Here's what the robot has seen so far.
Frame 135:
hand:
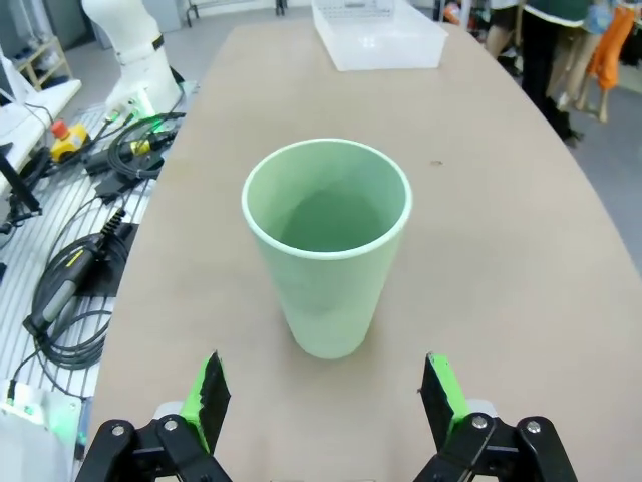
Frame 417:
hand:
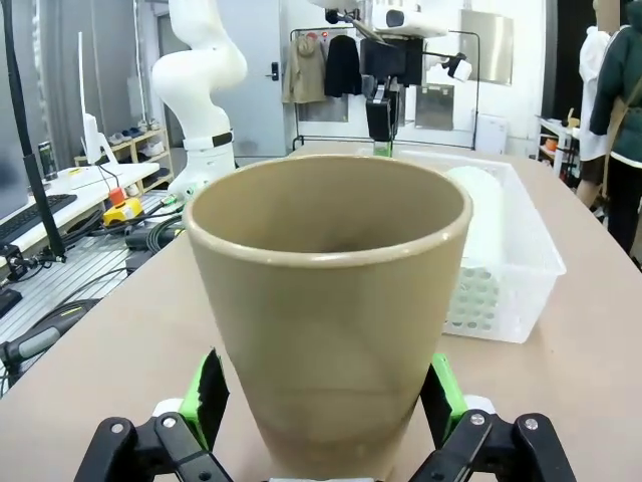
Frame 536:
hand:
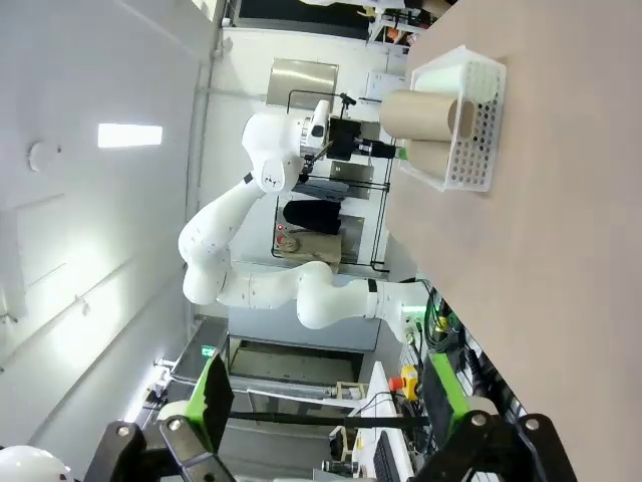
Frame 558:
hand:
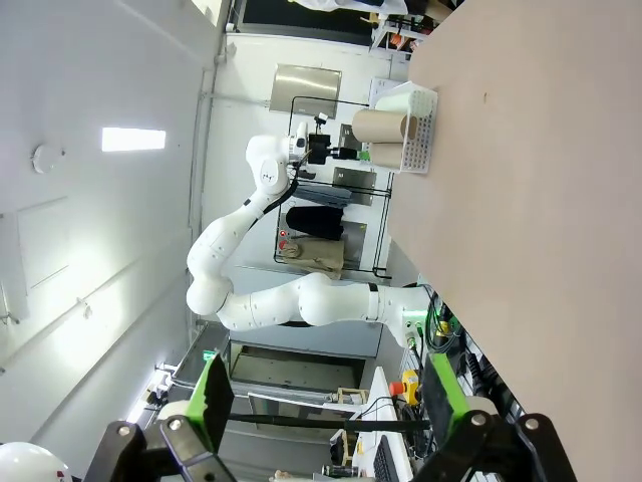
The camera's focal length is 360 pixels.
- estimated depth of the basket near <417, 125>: 0.75 metres.
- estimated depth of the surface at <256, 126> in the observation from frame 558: 3.81 metres.
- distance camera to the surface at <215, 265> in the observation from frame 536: 0.90 metres.
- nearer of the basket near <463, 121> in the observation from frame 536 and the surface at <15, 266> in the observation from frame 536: The basket near <463, 121> in the observation from frame 536.
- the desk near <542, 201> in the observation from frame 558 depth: 0.35 metres.
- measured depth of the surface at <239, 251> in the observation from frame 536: 4.20 metres.
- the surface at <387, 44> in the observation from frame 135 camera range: 0.53 metres.
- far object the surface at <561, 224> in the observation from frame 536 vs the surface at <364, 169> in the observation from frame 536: The surface at <364, 169> in the observation from frame 536.
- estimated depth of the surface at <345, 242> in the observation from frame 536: 4.28 metres.
